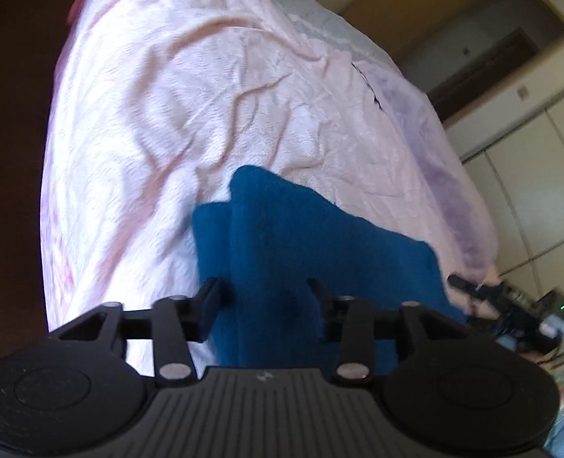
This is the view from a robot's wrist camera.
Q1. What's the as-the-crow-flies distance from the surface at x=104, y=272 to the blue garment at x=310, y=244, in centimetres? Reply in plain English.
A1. As the crow flies, the surface at x=104, y=272 to the blue garment at x=310, y=244 is 13.2 centimetres.

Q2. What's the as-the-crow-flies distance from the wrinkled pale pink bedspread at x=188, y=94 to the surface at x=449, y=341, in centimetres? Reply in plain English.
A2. As the crow flies, the wrinkled pale pink bedspread at x=188, y=94 to the surface at x=449, y=341 is 26.1 centimetres.

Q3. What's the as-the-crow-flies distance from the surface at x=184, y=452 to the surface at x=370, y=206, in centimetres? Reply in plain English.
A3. As the crow flies, the surface at x=184, y=452 to the surface at x=370, y=206 is 43.4 centimetres.

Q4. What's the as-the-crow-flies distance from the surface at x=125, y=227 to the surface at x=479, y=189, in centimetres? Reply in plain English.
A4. As the crow flies, the surface at x=125, y=227 to the surface at x=479, y=189 is 227.5 centimetres.

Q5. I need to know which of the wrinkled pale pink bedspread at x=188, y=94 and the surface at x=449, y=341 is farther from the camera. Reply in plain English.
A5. Between the surface at x=449, y=341 and the wrinkled pale pink bedspread at x=188, y=94, the one that lies farther from the camera is the wrinkled pale pink bedspread at x=188, y=94.

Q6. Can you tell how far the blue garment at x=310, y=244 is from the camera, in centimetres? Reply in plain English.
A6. The distance between the lens and the blue garment at x=310, y=244 is 18.5 centimetres.

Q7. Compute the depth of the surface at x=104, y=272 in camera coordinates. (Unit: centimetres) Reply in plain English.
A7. Along the camera's viewing axis, the surface at x=104, y=272 is 16.7 centimetres out.

